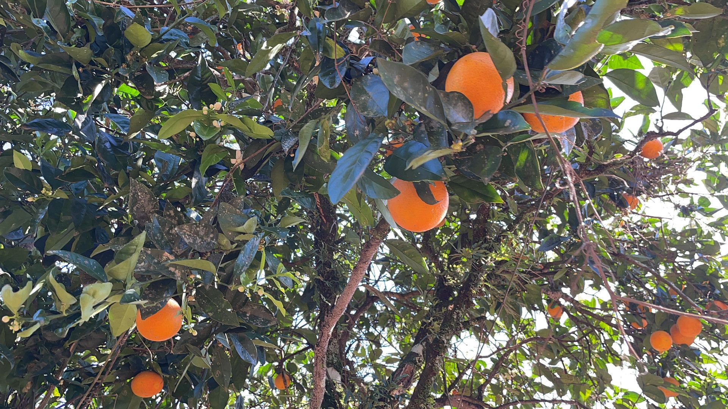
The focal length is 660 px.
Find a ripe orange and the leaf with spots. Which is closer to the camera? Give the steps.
Ripe orange: at (479, 83), depth ≈ 76.3 cm
Leaf with spots: at (82, 263), depth ≈ 86.7 cm
Depths: 76.3 < 86.7
Closer to the camera: ripe orange
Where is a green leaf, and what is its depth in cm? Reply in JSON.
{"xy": [565, 109], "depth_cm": 72.0}
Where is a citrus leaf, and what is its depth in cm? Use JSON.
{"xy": [352, 167], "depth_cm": 73.5}
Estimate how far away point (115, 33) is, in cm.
118.9
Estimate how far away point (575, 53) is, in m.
0.668
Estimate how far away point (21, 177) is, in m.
1.210
